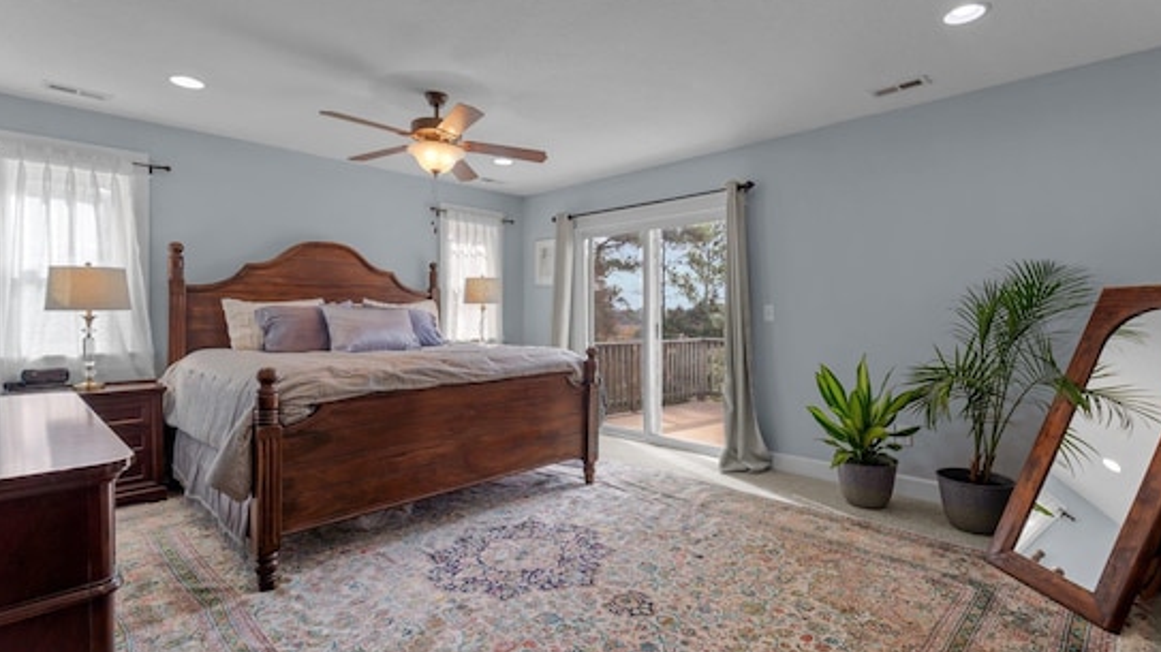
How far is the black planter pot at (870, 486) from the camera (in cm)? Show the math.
Endpoints: (837, 476), (896, 476)
Physical span: about 34.8 cm
Span in the image = 896 - 837 = 59 px
Focal length: about 570 px
Depth = focal length * physical span / span in the image = 570 * 34.8 / 59 = 336.2 cm
